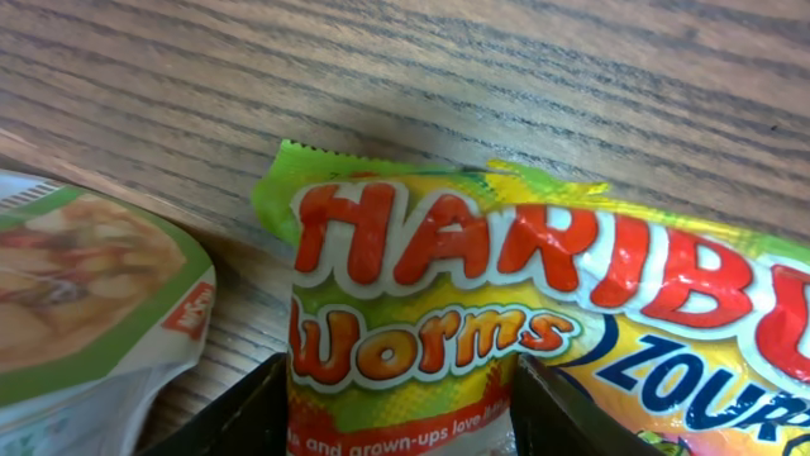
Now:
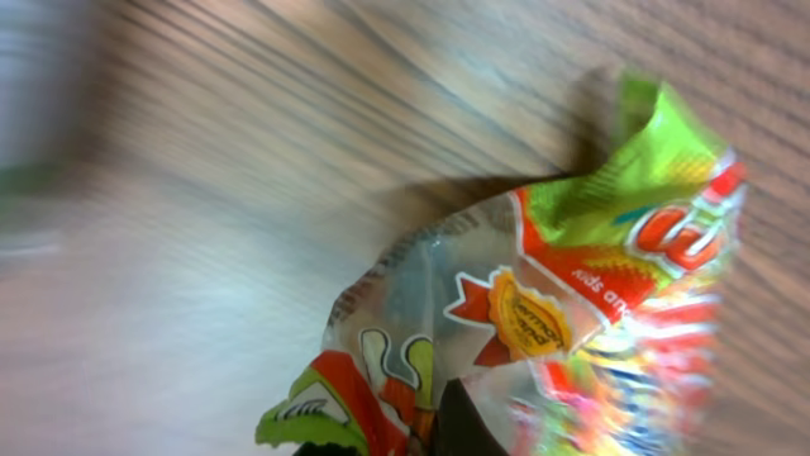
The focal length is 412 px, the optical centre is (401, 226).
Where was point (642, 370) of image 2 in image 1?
out of view
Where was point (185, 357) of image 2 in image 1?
out of view
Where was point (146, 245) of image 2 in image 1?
out of view
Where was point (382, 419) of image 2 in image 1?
on the gripper
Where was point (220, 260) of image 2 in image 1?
out of view
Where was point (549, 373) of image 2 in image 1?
out of view
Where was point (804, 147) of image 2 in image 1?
out of view
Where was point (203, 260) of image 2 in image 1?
out of view
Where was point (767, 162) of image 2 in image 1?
out of view
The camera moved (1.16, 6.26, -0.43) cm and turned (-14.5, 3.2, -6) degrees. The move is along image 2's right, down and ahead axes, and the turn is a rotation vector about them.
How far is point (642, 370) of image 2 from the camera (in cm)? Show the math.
Same point in image 1: out of view, so can't triangulate
Estimated depth ≈ 17.4 cm
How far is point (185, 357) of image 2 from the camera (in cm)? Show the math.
Same point in image 1: out of view, so can't triangulate
Estimated depth ≈ 16.3 cm
